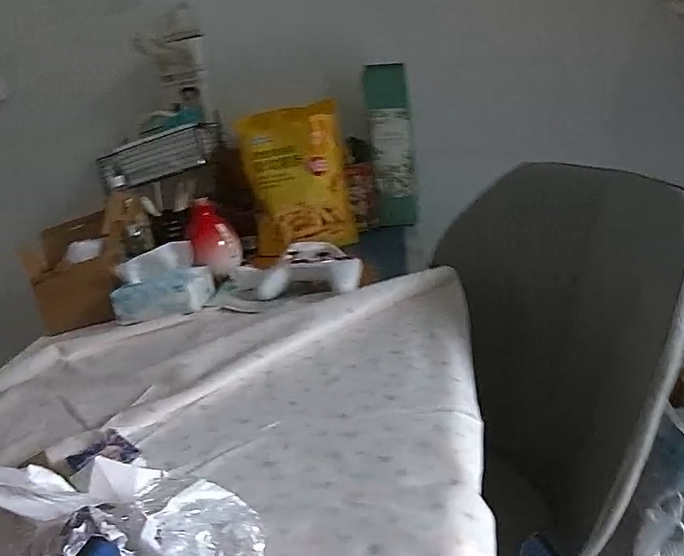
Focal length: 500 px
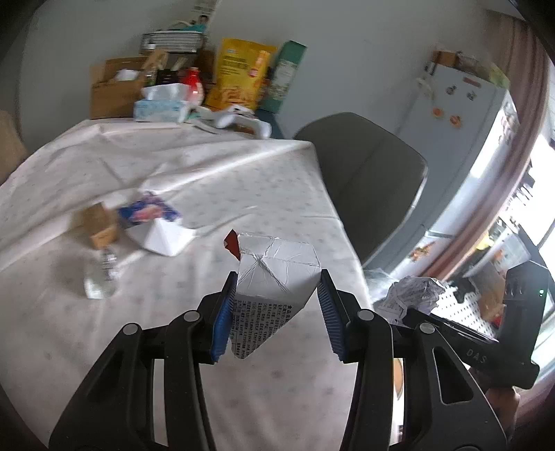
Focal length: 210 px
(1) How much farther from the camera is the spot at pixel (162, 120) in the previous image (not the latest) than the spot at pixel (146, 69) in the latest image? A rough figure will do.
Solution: 0.66 metres
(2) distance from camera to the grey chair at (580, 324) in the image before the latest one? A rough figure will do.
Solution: 0.60 metres
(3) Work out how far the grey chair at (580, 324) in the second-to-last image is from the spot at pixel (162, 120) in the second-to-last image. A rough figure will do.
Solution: 0.93 metres
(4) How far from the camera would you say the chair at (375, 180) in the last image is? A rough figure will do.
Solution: 0.57 metres
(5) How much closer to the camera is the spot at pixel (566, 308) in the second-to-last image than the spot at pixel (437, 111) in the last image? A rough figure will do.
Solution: 0.11 metres
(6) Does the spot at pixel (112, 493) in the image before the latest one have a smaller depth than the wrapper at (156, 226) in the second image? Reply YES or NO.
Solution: NO
